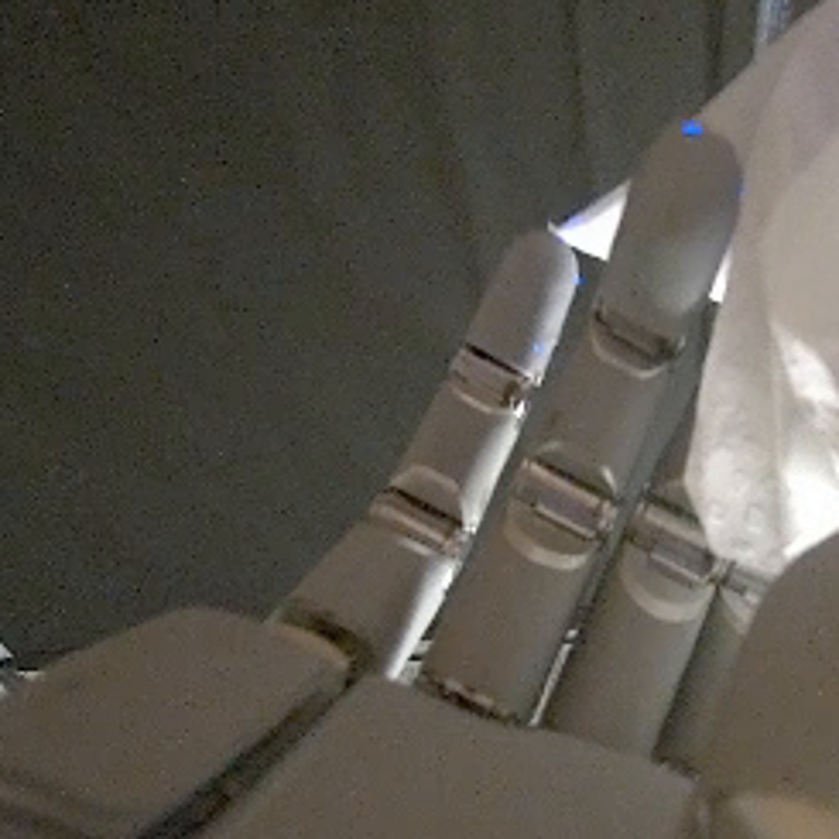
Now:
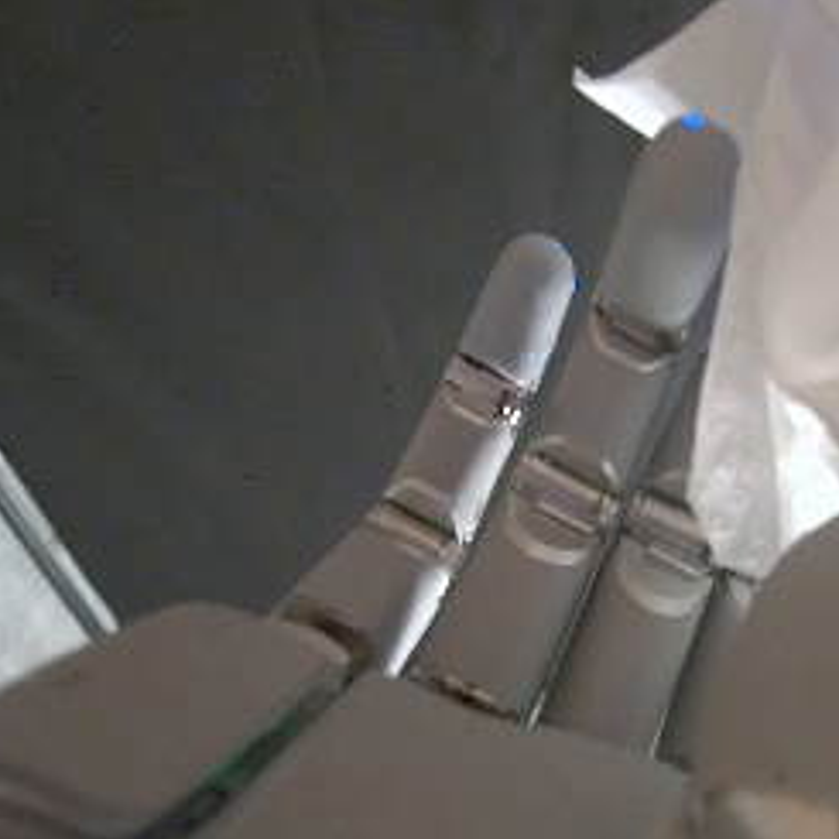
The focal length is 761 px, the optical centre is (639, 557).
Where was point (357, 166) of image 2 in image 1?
[136, 136]
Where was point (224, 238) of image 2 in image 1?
[12, 226]
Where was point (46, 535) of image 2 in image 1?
out of view
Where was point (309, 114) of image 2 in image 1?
[72, 87]
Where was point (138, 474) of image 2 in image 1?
out of view
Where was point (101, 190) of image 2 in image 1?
out of view
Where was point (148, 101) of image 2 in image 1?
out of view
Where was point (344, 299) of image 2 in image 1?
[154, 275]
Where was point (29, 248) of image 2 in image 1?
out of view
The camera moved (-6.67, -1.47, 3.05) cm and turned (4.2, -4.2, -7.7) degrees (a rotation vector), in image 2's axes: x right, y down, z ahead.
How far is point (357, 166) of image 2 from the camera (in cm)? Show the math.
Same point in image 1: (136, 136)
Lens distortion: small, but non-square pixels can throw off triangulation
Depth ≈ 48.7 cm
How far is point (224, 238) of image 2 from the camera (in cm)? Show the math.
Same point in image 1: (12, 226)
Lens distortion: small, but non-square pixels can throw off triangulation
Depth ≈ 52.4 cm
